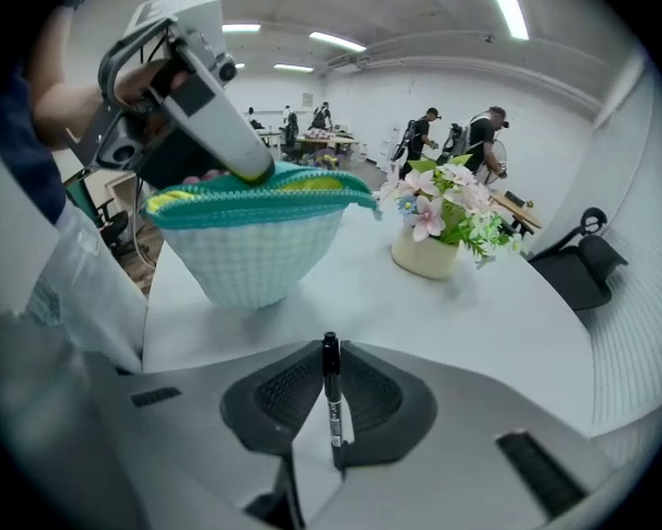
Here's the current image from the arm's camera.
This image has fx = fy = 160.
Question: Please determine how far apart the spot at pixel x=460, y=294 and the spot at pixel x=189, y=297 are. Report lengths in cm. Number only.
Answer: 46.9

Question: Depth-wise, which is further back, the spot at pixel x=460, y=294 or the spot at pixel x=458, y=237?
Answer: spot at pixel x=460, y=294

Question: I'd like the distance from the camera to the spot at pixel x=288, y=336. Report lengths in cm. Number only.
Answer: 19.8

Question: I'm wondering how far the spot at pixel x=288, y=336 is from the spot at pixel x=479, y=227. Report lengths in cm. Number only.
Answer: 28.3

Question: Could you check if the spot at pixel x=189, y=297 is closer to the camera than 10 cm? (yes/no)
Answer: no

